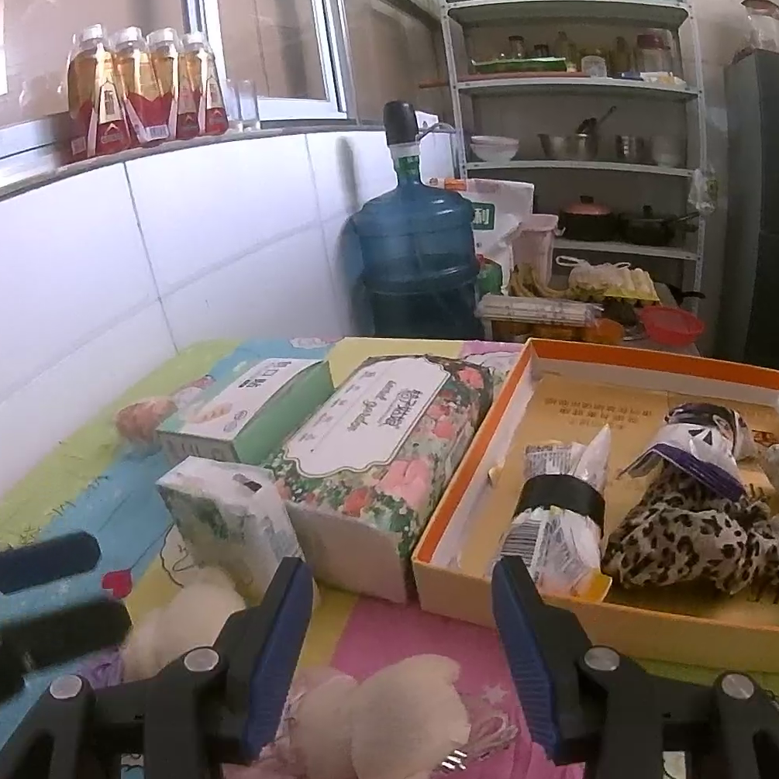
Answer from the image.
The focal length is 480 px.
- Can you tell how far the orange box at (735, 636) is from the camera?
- Around 134 millimetres.
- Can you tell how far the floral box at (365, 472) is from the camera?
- Around 200 millimetres.
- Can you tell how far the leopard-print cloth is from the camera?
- Around 167 millimetres.
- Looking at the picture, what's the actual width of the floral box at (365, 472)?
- Something like 77 millimetres.
